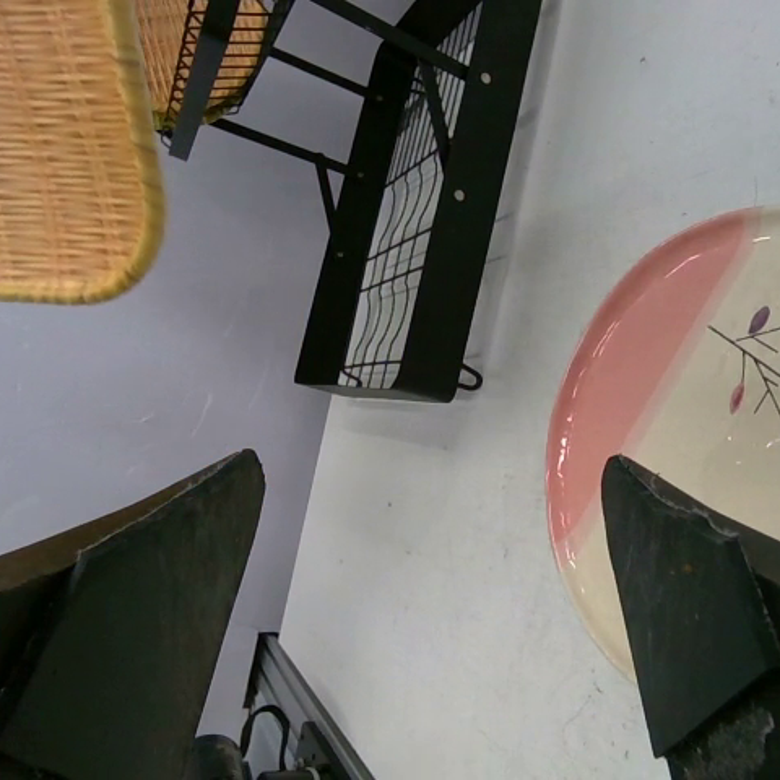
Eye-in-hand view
- Right or left: which direction should I push the pink-and-white plate at pixel x=779, y=361 to widen its gap from the photo's centre line?
- Right
- Suppose the left side of the image were blacked out. Would the part of the pink-and-white plate at pixel x=779, y=361 be hidden?
- No
